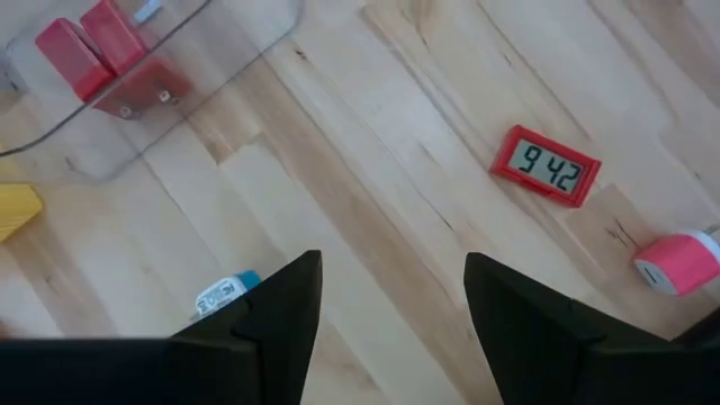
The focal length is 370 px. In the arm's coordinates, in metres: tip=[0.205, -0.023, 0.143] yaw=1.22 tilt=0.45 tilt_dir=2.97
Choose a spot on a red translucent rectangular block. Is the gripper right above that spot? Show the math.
Red translucent rectangular block: pixel (63, 43)
Where the gripper would land: (393, 248)
Error right in the picture ≈ -0.219 m
Error up in the picture ≈ 0.135 m
Picture right, in the arm's axes = (cos(yaw), sin(yaw)) = (cos(1.22), sin(1.22)) = (0.344, 0.939)
Picture up, in the arm's axes = (-sin(yaw), cos(yaw)) = (-0.939, 0.344)
Move = error right × picture right + error up × picture up = -0.219 × (0.344, 0.939) + 0.135 × (-0.939, 0.344) = (-0.202, -0.159) m
Goal = tip + move = (0.205, -0.023) + (-0.202, -0.159) = (0.003, -0.182) m
Distance to move = √((-0.202)² + (-0.159)²) = 0.257 m
Lined up (within 0.02 m)? 0.257 ≥ 0.02, so no
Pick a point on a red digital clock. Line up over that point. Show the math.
Red digital clock: pixel (548, 168)
Where the gripper would land: (393, 248)
Error right in the picture ≈ 0.107 m
Error up in the picture ≈ 0.056 m
Picture right, in the arm's axes = (cos(yaw), sin(yaw)) = (cos(1.22), sin(1.22)) = (0.344, 0.939)
Picture up, in the arm's axes = (-sin(yaw), cos(yaw)) = (-0.939, 0.344)
Move = error right × picture right + error up × picture up = 0.107 × (0.344, 0.939) + 0.056 × (-0.939, 0.344) = (-0.016, 0.120) m
Goal = tip + move = (0.205, -0.023) + (-0.016, 0.120) = (0.189, 0.097) m
Distance to move = √((-0.016)² + 0.120²) = 0.121 m
Lined up before moving (within 0.02 m)? 0.121 ≥ 0.02, so no
